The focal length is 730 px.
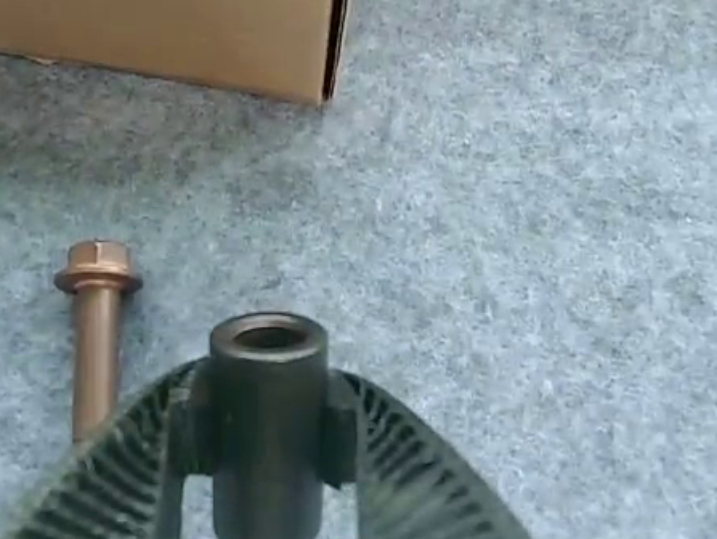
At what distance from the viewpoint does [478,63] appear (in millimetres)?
217

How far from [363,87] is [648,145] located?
8.4cm

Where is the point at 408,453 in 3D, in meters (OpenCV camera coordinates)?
(0.007, 0.026, 0.103)

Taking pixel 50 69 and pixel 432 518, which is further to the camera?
pixel 50 69

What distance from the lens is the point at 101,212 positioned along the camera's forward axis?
0.187m

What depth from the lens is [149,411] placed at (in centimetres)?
11.0

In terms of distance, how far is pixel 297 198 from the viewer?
19.4 centimetres

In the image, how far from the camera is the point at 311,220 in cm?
19.2

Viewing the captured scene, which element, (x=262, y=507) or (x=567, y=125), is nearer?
(x=262, y=507)

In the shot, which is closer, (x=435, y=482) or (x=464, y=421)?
(x=435, y=482)

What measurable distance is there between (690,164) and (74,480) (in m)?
0.185

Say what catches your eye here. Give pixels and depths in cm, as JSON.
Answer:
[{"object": "black sleeve", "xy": [265, 414], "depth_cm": 11.1}]

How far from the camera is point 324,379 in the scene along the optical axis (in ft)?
0.381

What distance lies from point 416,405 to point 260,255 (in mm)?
54

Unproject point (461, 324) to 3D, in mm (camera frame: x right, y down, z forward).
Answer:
(26, 14, 185)

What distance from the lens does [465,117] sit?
0.209 m

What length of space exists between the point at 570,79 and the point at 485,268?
2.71 inches

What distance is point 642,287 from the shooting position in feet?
0.640
